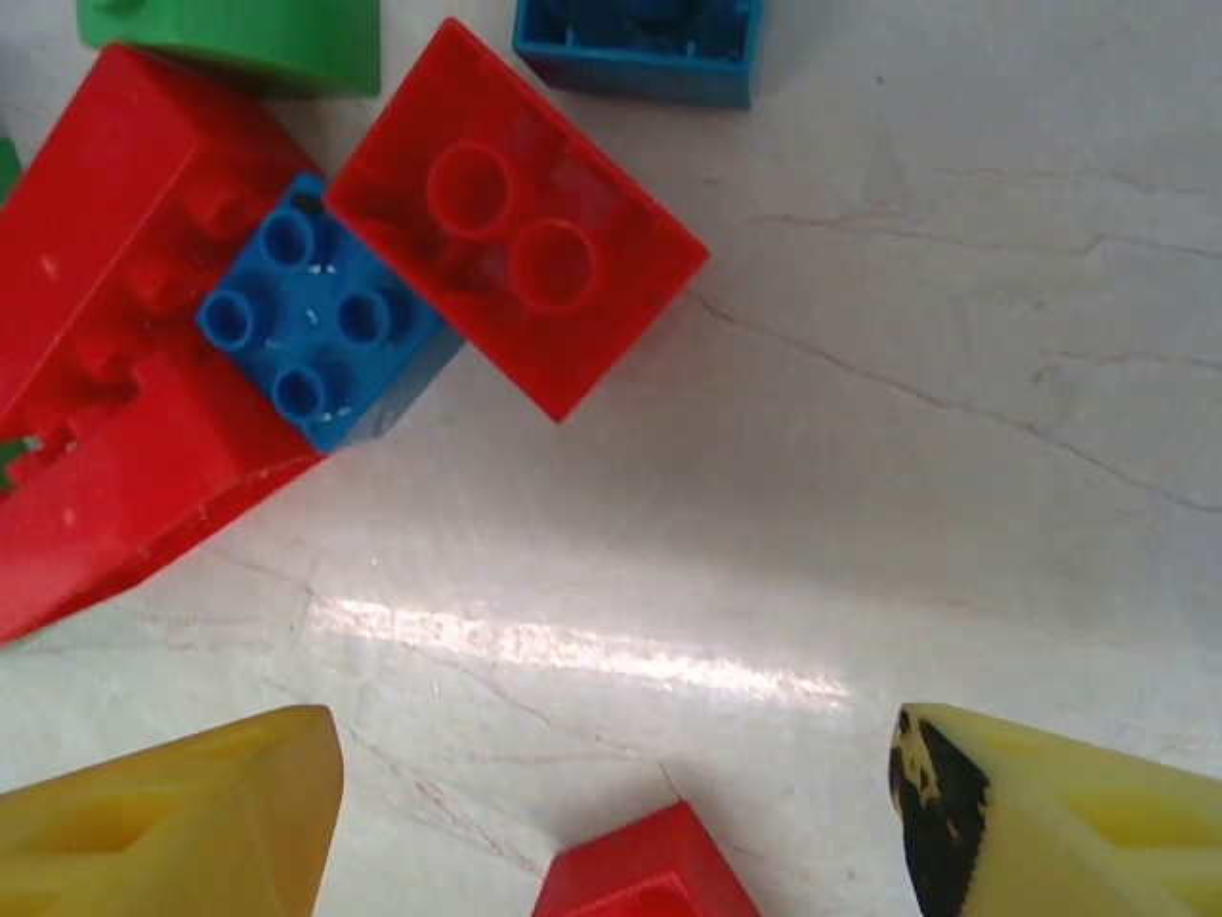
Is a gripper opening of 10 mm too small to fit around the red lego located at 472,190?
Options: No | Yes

Yes

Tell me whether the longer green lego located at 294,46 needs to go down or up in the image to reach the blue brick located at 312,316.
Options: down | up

down

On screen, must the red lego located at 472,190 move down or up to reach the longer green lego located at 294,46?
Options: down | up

up

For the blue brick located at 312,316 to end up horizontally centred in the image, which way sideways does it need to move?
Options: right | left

right

